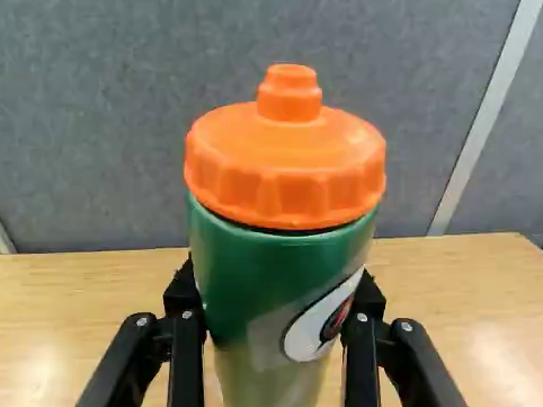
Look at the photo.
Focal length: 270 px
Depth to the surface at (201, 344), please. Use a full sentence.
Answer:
The distance between the camera and the surface at (201, 344) comes out to 4.4 inches.
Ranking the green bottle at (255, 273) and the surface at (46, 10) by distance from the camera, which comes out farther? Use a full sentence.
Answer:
In terms of distance to the camera, between the green bottle at (255, 273) and the surface at (46, 10) the larger belongs to the surface at (46, 10).
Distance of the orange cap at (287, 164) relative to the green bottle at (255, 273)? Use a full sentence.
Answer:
A string stretched from the green bottle at (255, 273) to the orange cap at (287, 164) would measure 1.4 inches.
